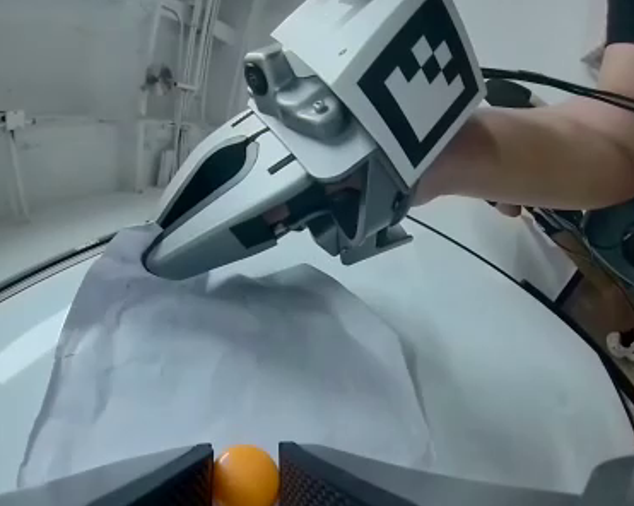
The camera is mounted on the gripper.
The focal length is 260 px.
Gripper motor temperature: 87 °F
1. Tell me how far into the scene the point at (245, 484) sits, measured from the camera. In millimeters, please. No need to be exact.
Approximately 74 mm.
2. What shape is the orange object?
Round, like a ball
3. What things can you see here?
There is a hand-held gripper with a black and white marker, a sheet of paper or cloth, an orange ball, a white table and a person's arm.
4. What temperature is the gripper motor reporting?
The gripper motor is reporting 87 °F.
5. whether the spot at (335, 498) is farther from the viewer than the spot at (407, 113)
Nope.
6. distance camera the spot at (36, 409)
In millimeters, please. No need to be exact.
Approximately 56 mm.
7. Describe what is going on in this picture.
A person's arm is behind a gripper that is pinching a pale, wrinkled sheet on a white table, while another gripper at the bottom edge holds something orange.
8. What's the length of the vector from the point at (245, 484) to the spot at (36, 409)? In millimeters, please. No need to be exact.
Approximately 102 mm.
